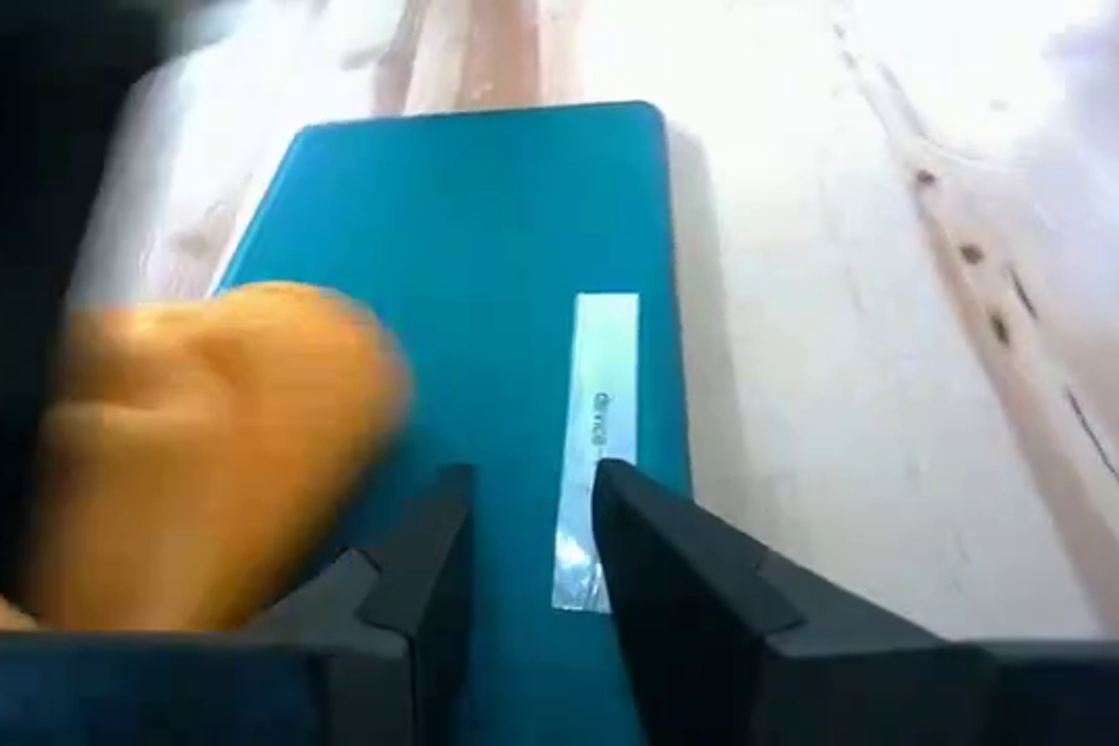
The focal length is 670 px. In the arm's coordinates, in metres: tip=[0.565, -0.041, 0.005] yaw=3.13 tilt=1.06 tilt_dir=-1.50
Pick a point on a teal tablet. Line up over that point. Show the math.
Teal tablet: pixel (490, 272)
Spot straight below the gripper: (537, 512)
Offset right in the picture ≈ -0.006 m
Offset up in the picture ≈ 0.058 m
Picture right, in the arm's axes = (cos(yaw), sin(yaw)) = (cos(3.13), sin(3.13)) = (-1.000, 0.012)
Picture up, in the arm's axes = (-sin(yaw), cos(yaw)) = (-0.012, -1.000)
Move = offset right · picture right + offset up · picture up = -0.006 · (-1.000, 0.012) + 0.058 · (-0.012, -1.000) = (0.005, -0.058) m
Target = tip + move = (0.565, -0.041) + (0.005, -0.058) = (0.570, -0.099) m
Distance to move = √(0.005² + (-0.058)²) = 0.058 m
Lined up before the move (within 0.02 m)? 0.058 ≥ 0.02, so no
